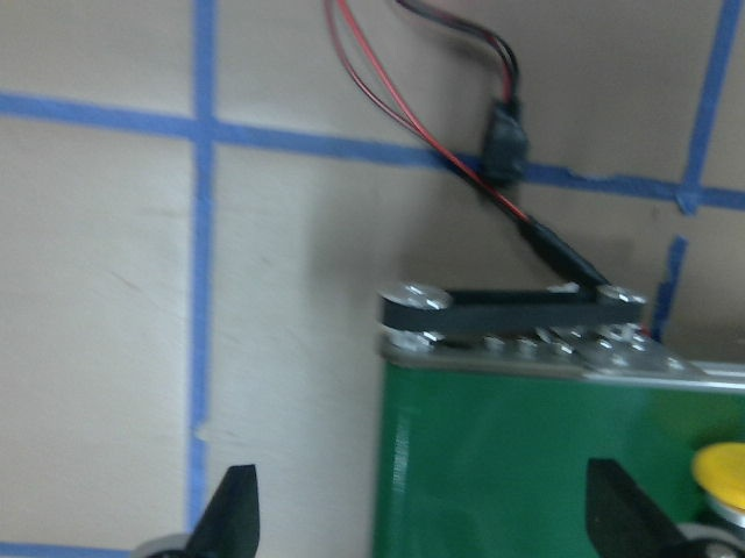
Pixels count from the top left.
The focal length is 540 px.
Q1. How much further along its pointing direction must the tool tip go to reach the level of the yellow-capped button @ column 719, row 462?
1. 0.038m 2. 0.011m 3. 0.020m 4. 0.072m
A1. 4

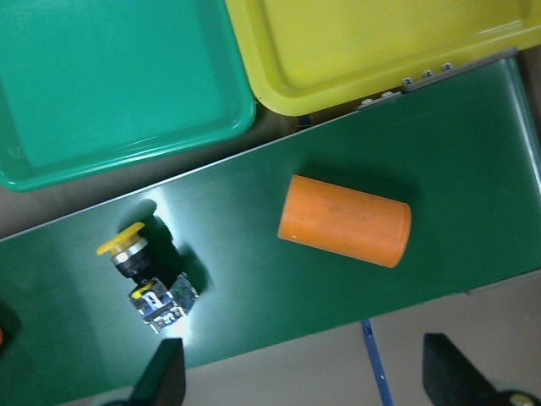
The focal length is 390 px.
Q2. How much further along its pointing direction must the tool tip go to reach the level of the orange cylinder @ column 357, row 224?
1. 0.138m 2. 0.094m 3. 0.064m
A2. 2

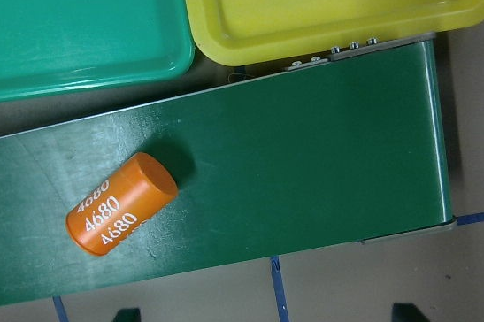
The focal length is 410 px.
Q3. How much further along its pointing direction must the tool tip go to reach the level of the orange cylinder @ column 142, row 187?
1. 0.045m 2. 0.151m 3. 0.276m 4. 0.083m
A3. 2

